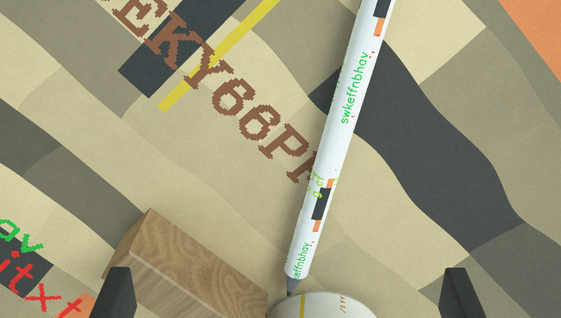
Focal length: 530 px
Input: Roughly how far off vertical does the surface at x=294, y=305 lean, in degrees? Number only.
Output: 0
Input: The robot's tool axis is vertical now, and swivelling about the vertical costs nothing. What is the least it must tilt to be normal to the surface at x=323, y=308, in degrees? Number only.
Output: 90
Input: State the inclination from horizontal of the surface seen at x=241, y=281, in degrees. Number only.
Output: 90
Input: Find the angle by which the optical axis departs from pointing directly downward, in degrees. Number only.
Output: 30
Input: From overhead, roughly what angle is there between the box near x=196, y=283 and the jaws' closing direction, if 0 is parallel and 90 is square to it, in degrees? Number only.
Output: 43
